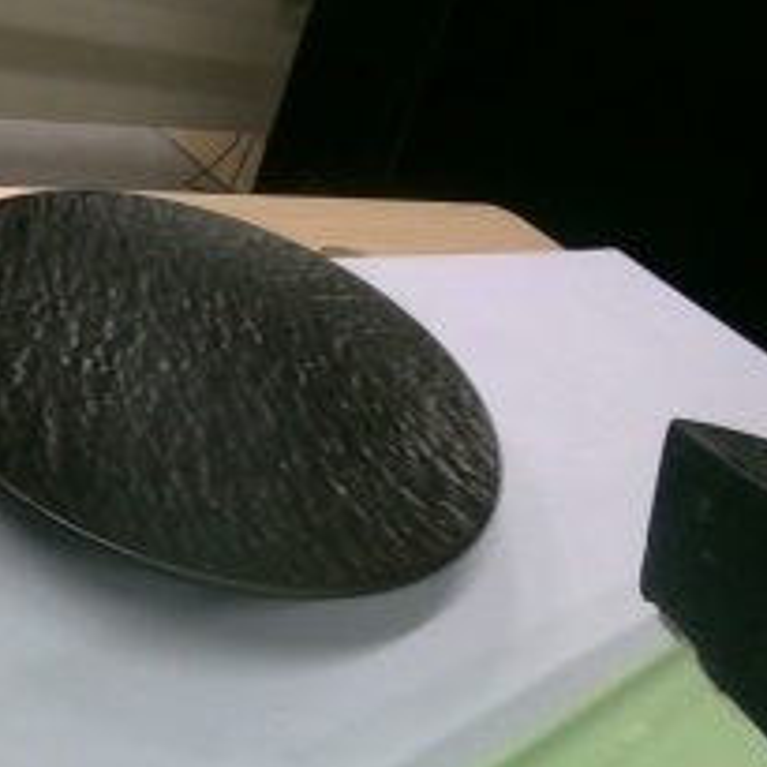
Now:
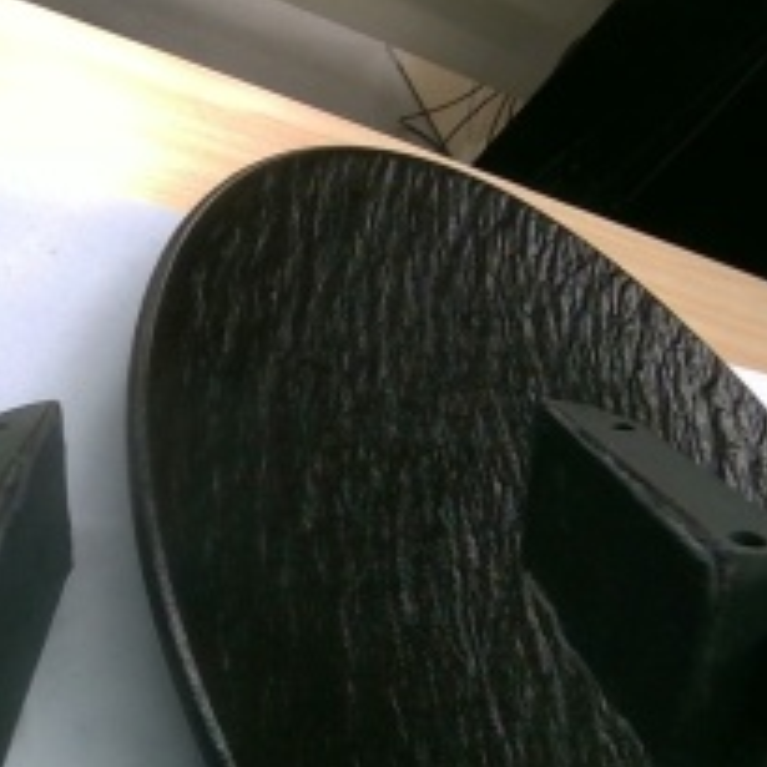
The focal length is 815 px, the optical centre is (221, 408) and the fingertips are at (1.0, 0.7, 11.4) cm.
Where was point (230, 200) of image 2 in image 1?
out of view
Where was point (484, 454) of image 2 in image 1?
[142, 336]
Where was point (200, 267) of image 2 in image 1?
out of view
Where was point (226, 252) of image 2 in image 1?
out of view
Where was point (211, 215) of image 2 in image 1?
out of view
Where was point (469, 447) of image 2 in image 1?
[131, 335]
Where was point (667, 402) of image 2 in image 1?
[275, 284]
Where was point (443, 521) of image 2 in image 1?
[116, 377]
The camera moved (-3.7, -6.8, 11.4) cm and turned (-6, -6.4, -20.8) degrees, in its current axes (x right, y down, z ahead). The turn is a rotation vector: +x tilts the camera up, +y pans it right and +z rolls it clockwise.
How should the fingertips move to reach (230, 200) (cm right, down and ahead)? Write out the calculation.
In image 1: out of view, so can't triangulate
Estimated depth ≈ 15.4 cm
Right of the camera = (x − centre x) × depth / focal length = (230 − 221) × 15.4 / 815 = 0.2 cm
Down from the camera = (y − centre y) × depth / focal length = (200 − 408) × 15.4 / 815 = -3.9 cm
Offset = (right, down, depth) − fingertips = (0.2, -3.9, 15.4) − (1.0, 0.7, 11.4) = (-0.8, -4.6, 4.0) cm
Would closing now pinch that exact spot? no
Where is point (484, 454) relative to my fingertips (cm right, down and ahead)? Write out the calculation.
In image 1: (142, 336)
Lens distortion: small
Corrected for the turn = (142, 336) rotated by (6, 6.4, 20.8) degrees = (277, 244)
Parallax in y = 244 − 454 = -210 px
Pixels from centre = 244 − 408 = -164 px
Depth = (focal length × move down − pixels from centre × move ahead) / parallax = (815 × (-6.8) − (-164) × 11.4) / (-210) = (-5542 − (-1869.6)) / (-210) = -3672.4 / (-210) = 17.5 cm
Right of the camera = (x − centre x) × depth / focal length = (484 − 221) × 17.5 / 815 = 5.6 cm
Down from the camera = (y − centre y) × depth / focal length = (454 − 408) × 17.5 / 815 = 1.0 cm
Offset = (right, down, depth) − fingertips = (5.6, 1.0, 17.5) − (1.0, 0.7, 11.4) = (4.6, 0.3, 6.1) cm
Would closing now pinch that exact spot? no
